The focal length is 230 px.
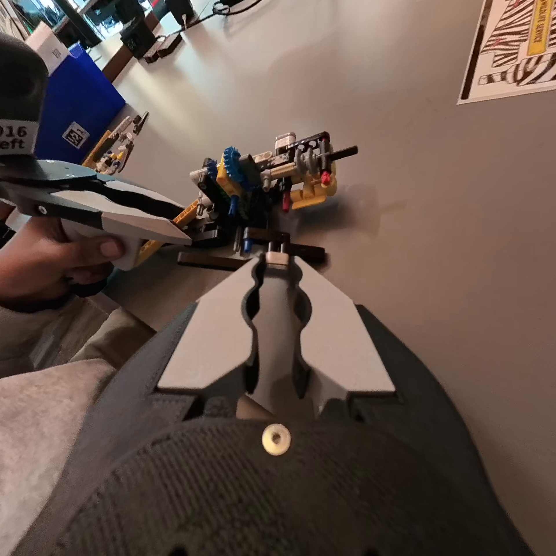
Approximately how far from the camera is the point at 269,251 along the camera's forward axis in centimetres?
14.7

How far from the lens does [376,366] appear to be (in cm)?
7.0

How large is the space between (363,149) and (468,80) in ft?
0.262

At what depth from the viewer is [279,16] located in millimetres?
349

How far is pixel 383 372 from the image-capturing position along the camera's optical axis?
68 mm

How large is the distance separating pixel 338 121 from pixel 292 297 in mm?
164

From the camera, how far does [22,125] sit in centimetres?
18.4

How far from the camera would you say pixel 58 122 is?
44.3 cm

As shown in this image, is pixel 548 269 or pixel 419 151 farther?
pixel 419 151

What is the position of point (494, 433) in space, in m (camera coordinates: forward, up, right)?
(0.094, -0.063, 0.088)

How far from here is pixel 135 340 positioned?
27.4 centimetres

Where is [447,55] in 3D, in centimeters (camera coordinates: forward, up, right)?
(18.1, 17.3, 13.2)

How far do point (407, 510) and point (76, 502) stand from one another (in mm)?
61

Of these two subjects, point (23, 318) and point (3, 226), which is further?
point (3, 226)

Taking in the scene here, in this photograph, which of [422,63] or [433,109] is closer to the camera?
[433,109]

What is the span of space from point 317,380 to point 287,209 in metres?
0.119

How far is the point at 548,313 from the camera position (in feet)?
0.333
